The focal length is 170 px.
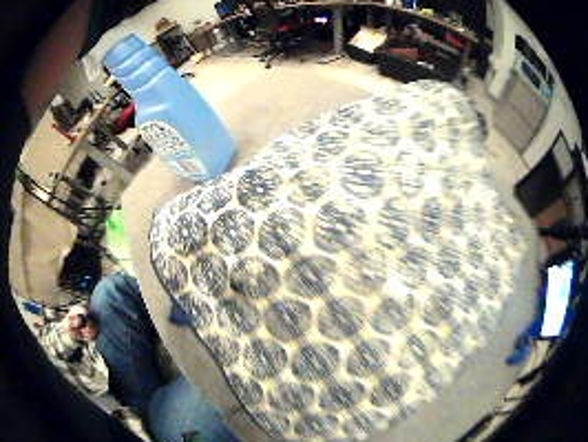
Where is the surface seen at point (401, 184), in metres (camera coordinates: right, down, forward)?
(0.077, -0.026, 0.105)

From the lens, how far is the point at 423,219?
0.328 ft

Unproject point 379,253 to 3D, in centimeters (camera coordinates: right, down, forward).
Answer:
(5.5, 2.1, 10.0)

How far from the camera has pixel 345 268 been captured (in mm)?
101

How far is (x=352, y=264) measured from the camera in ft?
0.331

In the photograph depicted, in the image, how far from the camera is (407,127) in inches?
4.34

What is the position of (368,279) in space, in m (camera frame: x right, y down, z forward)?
(0.049, 0.039, 0.102)

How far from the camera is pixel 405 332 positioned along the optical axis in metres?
0.086

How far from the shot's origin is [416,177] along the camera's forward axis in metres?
0.105

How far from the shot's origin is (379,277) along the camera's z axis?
0.333ft

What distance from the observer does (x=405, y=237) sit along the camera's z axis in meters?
0.101

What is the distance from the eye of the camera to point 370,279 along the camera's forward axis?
0.101 meters
